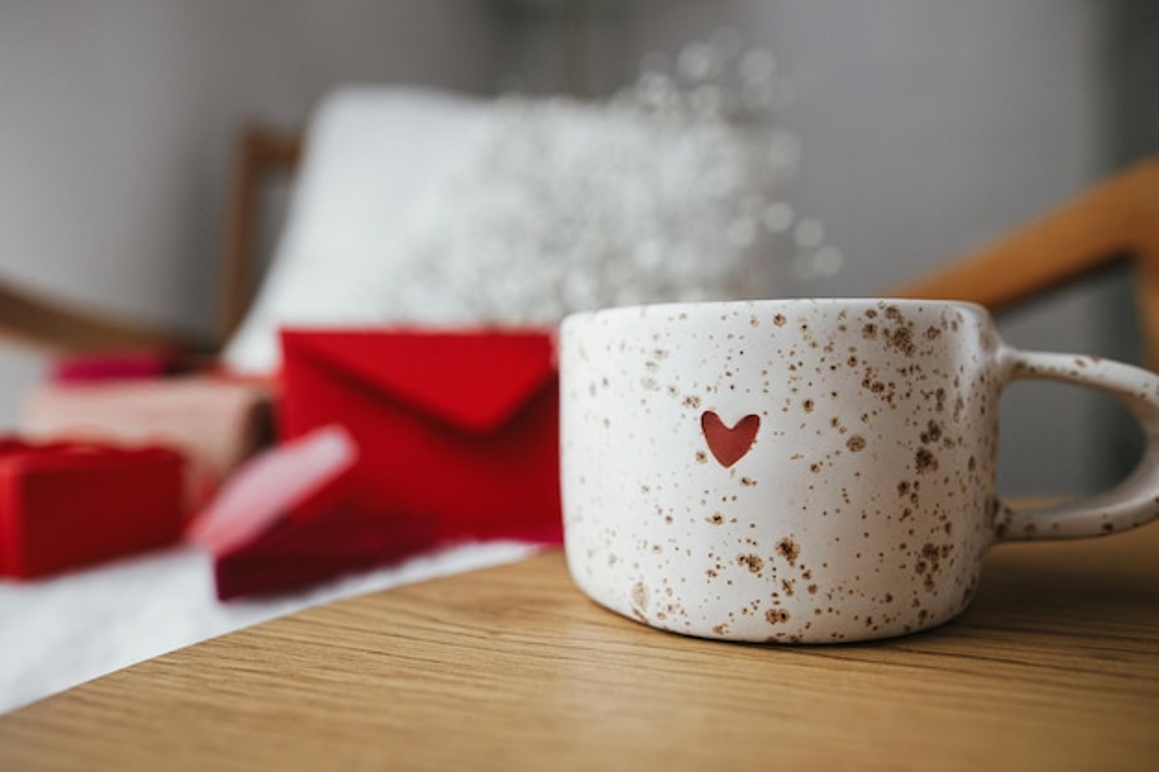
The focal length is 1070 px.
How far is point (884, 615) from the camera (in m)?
0.268
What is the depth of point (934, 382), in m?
0.266
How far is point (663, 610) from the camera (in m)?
0.274
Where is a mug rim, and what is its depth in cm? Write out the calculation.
Position in the image: (771, 304)
Endpoints: (563, 319), (985, 308)
Size in pixels = √((985 − 563)² + (319 − 308)²) = 422 px
Real size ≈ 10.4 cm
Distance from the camera = focal length × real size ÷ size in pixels = 1070 × 10.4 ÷ 422 = 26.4 cm
